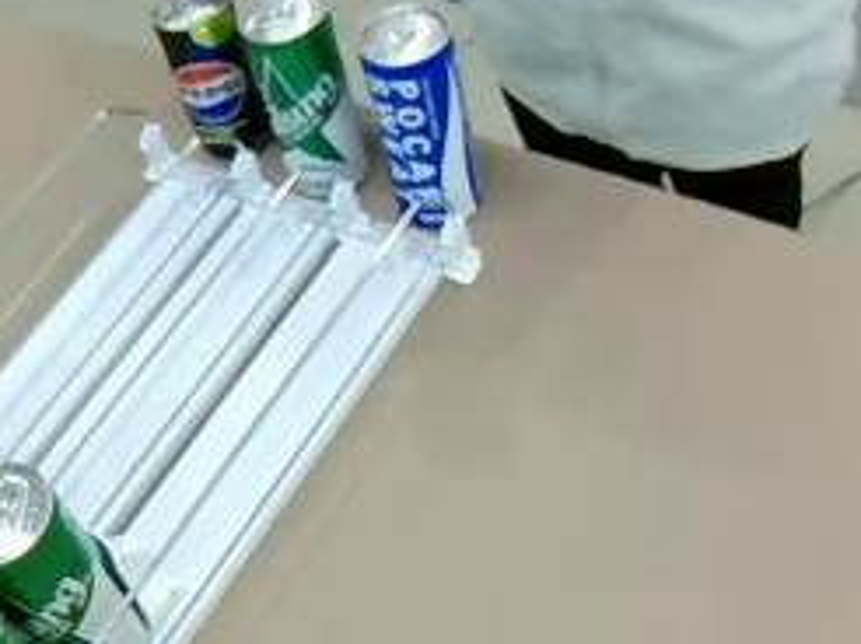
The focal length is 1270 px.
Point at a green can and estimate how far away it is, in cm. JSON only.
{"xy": [8, 526], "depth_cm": 52.0}
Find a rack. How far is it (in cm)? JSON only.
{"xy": [169, 376], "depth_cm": 72.1}
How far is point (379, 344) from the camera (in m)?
0.692
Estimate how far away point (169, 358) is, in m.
0.730
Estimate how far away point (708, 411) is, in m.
0.623
